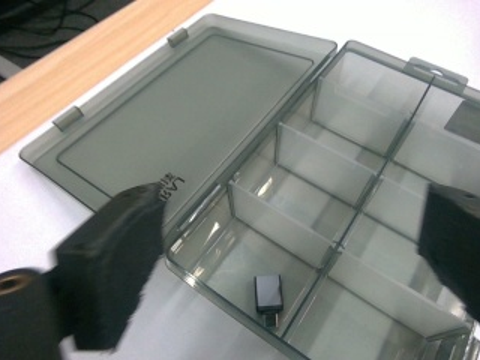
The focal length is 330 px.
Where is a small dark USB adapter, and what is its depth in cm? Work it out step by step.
Location: (267, 284)
Opposite edges: (257, 301), (282, 299)
Span in pixels = √((282 − 257)² + (301 − 299)²) = 25 px
True span ≈ 1.3 cm
Depth = focal length × true span / span in pixels = 330 × 1.3 / 25 = 17.2 cm
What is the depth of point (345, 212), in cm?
20.7
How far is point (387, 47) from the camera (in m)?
0.306
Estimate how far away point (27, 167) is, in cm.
22.5
